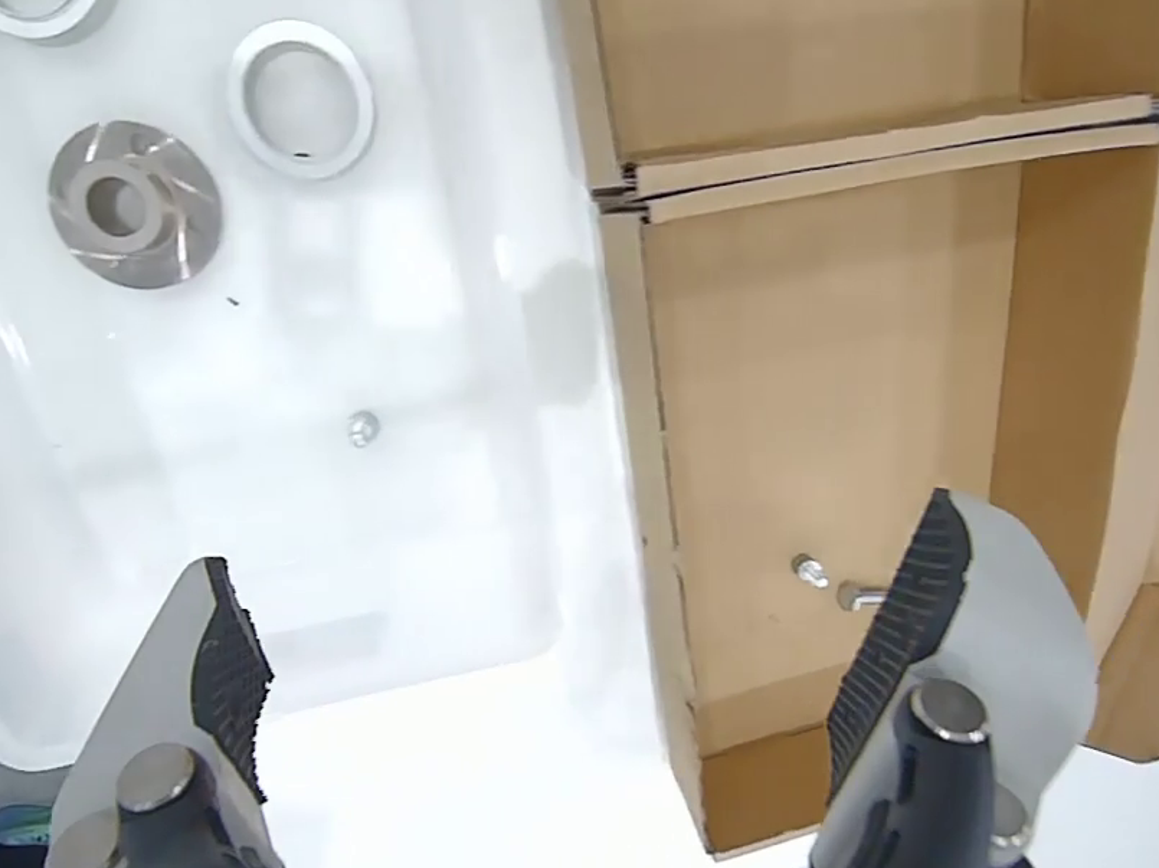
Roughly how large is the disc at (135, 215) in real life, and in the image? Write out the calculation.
Real span ≈ 5.6 cm
Endpoints: (124, 120), (145, 290)
Span in the image = √((145 - 124)² + (290 - 120)²) = 171 px
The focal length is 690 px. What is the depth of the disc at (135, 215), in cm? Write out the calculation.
Distance = focal length · real span / span in the image = 690 · 5.6 / 171 = 22.6 cm
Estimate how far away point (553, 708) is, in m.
0.384
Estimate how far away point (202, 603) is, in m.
0.108
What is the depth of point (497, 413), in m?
0.306
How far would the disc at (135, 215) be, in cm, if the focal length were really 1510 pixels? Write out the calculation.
Distance = focal length · real span / span in the image = 1510 · 5.6 / 171 = 49.5 cm
